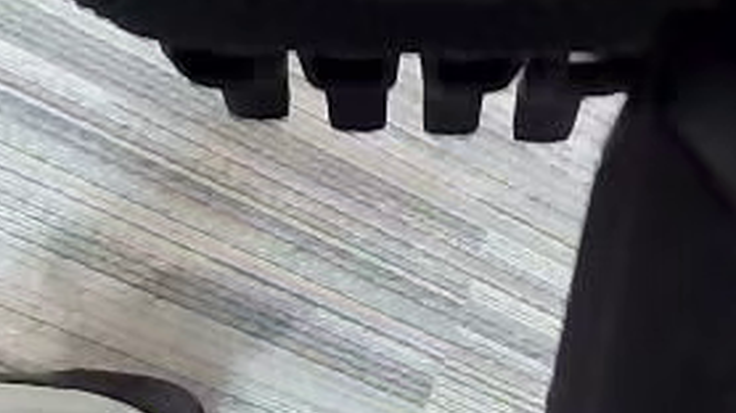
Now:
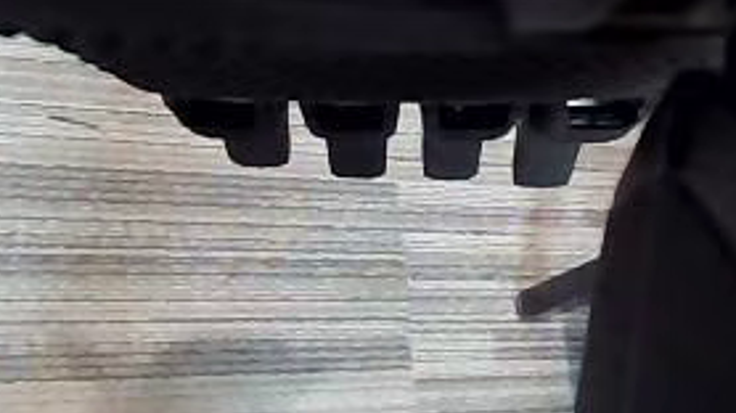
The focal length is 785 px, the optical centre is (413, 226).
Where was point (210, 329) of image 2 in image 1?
[257, 288]
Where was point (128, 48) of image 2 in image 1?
on the gripper
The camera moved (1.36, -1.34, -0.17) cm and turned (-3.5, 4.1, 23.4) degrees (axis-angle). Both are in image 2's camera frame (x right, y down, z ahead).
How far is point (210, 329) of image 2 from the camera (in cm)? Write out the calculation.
Match in image 1: (257, 288)
Lens distortion: small
Corrected for the turn = (257, 288) rotated by (3.5, -4.1, -23.4) degrees = (229, 311)
Parallax in x = 229 − 210 = 19 px
Pixels from centre = 229 − 413 = -184 px
Depth = (focal length × move right − pixels from centre × move ahead) / parallax = (785 × 1.36 − (-184) × (-0.17)) / 19 = (1067.6 − 31.28) / 19 = 1036.32 / 19 = 54.5 cm
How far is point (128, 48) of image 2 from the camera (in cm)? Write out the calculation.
Match in image 1: it moves with the camera, so can't triangulate
Estimated depth ≈ 6.8 cm
